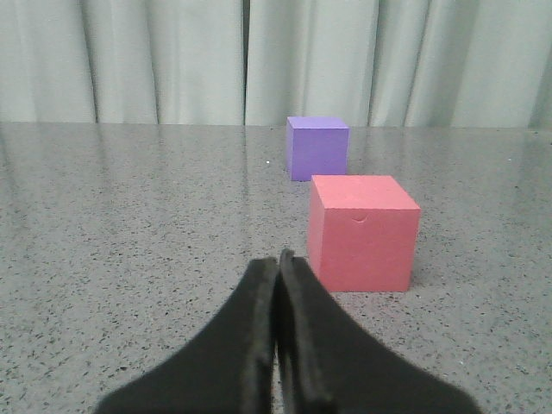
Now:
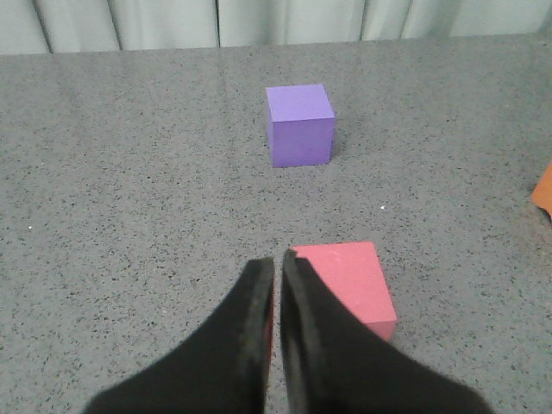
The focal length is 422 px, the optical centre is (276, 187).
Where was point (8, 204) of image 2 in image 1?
[37, 190]
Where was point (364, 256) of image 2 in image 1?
[385, 180]
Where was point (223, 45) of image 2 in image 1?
[248, 123]
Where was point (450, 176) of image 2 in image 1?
[464, 190]
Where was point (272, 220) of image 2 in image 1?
[292, 207]
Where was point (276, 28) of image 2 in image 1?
[294, 112]
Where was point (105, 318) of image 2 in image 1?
[117, 256]
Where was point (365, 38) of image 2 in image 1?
[372, 124]
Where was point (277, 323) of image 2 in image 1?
hidden
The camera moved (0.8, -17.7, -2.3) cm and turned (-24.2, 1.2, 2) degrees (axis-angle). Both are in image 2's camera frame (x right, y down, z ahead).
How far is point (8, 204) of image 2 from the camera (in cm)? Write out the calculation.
Match in image 1: (37, 190)
Lens distortion: small
Corrected for the turn = (37, 190) rotated by (24.2, -1.2, -2) degrees = (0, 10)
Shift in y = 10 - 204 = -194 px
Pixels from centre = 10 - 187 = -177 px
Depth = (focal length · move down - pixels from centre · move ahead) / shift = (422 · (-17.7) - (-177) · (-2.3)) / (-194) = (-7469.4 - 407.1) / (-194) = -7876.5 / (-194) = 40.6 cm
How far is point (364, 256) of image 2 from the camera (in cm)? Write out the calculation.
Match in image 1: (385, 180)
Lens distortion: small
Corrected for the turn = (385, 180) rotated by (24.2, -1.2, -2) degrees = (383, -15)
Shift in y = -15 - 256 = -271 px
Pixels from centre = -15 - 187 = -202 px
Depth = (focal length · move down - pixels from centre · move ahead) / shift = (422 · (-17.7) - (-202) · (-2.3)) / (-271) = (-7469.4 - 464.6) / (-271) = -7934 / (-271) = 29.3 cm
